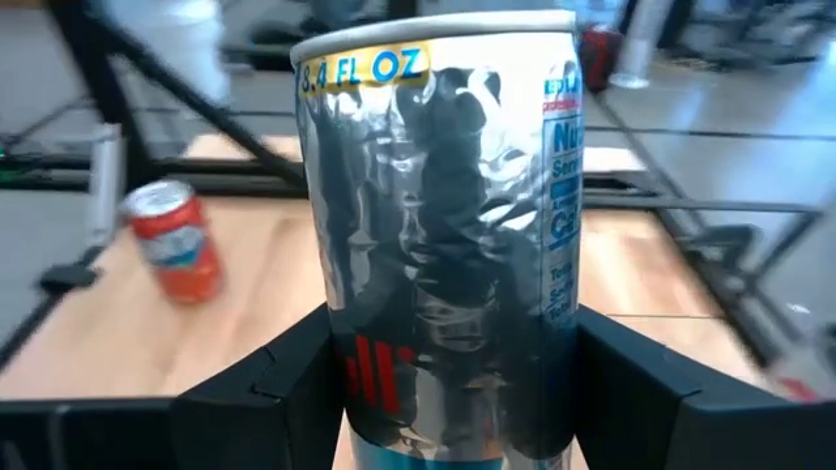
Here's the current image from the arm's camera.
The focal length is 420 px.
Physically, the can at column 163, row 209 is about 13.0 cm in length.
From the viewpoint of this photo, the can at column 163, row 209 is 38.2 cm away.
